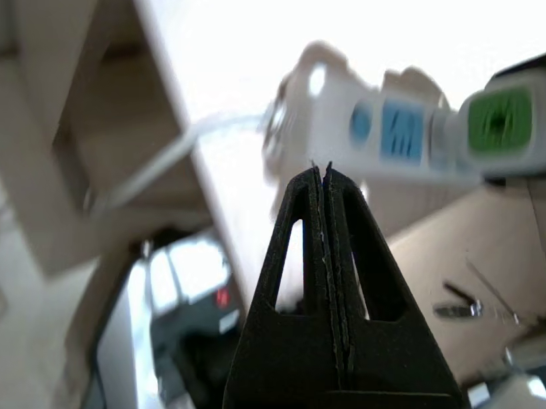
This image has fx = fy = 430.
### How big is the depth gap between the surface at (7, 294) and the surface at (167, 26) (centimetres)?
60.6

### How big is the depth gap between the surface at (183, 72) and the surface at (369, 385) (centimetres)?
17.9

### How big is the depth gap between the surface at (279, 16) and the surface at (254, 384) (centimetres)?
20.8

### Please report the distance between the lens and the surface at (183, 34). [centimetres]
24.8

